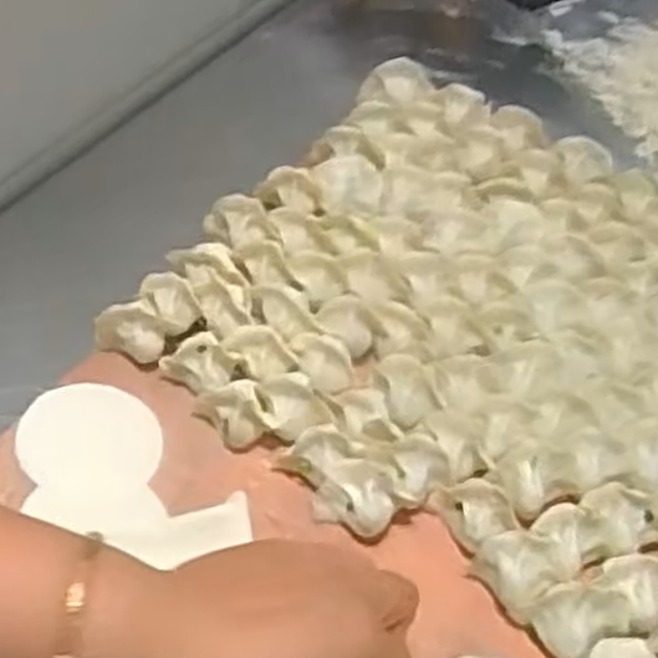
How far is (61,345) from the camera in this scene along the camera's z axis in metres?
0.548

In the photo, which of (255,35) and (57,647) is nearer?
(57,647)

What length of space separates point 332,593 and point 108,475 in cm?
16.7

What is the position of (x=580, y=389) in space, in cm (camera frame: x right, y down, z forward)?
(13.1, 3.4, 53.9)

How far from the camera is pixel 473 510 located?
488 mm

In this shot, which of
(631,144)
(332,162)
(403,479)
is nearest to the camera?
(403,479)

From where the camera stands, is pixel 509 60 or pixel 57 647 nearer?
pixel 57 647

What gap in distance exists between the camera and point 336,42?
2.554ft

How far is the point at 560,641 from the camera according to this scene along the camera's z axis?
18.15 inches

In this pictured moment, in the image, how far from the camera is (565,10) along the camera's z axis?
821 millimetres

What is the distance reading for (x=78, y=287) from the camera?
1.918 feet

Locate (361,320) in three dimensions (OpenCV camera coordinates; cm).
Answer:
(1.7, -0.4, 55.6)

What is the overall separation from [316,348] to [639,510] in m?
0.182

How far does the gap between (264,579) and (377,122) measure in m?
0.361

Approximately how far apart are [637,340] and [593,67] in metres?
0.285

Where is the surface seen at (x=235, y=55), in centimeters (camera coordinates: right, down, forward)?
(-7.2, -20.3, 73.4)

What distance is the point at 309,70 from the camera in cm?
74.4

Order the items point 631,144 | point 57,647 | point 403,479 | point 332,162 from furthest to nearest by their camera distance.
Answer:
point 631,144 > point 332,162 > point 403,479 > point 57,647

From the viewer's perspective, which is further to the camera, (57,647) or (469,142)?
(469,142)

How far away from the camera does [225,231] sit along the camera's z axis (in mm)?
590

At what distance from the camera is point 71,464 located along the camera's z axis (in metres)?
0.494

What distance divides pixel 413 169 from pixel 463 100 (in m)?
0.083

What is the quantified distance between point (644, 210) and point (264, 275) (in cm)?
25.0
